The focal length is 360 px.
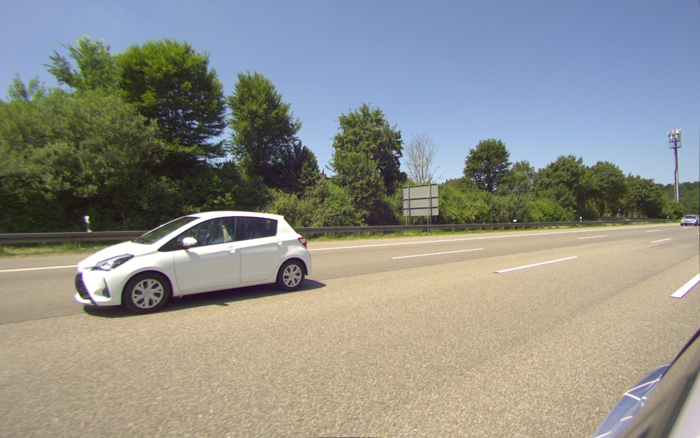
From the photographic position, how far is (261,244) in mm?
6591

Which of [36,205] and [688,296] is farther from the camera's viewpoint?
[36,205]

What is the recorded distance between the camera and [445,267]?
33.4 ft

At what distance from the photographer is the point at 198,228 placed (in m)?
6.83

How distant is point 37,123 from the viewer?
17.9 meters

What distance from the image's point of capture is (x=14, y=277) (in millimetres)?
8093

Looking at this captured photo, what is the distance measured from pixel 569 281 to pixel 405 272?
3.64 meters

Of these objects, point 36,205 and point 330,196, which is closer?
point 36,205

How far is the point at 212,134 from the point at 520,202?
38.1 metres

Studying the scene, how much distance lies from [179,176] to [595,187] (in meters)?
74.2

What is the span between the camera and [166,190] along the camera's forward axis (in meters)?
19.7

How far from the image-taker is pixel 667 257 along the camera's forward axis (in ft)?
42.2

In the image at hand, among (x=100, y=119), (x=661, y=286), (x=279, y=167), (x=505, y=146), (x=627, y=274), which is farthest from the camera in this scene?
(x=505, y=146)

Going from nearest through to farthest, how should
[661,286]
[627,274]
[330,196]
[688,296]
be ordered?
[688,296] < [661,286] < [627,274] < [330,196]

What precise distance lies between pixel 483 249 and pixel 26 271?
604 inches

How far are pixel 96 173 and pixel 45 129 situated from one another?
3326mm

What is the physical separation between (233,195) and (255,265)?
17872 mm

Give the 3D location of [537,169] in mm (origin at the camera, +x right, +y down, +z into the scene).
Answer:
(28984, -6495, 54411)

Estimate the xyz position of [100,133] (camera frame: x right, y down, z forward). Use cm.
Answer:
(-1216, -390, 1797)

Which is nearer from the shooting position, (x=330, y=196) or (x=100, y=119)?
(x=100, y=119)

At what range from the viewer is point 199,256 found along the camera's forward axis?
231 inches

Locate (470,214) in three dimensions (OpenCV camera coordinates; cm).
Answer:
(1356, 0, 3915)

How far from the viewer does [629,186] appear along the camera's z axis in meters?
72.6
